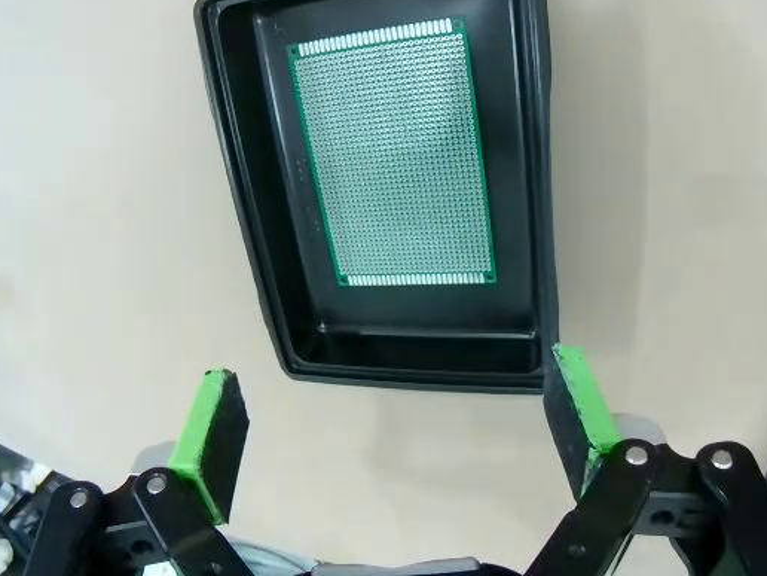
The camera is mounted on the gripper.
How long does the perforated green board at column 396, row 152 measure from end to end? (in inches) The length of the perforated green board at column 396, row 152 is about 4.6 inches.
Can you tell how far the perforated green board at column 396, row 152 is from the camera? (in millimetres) The estimated depth of the perforated green board at column 396, row 152 from the camera is 232 millimetres.
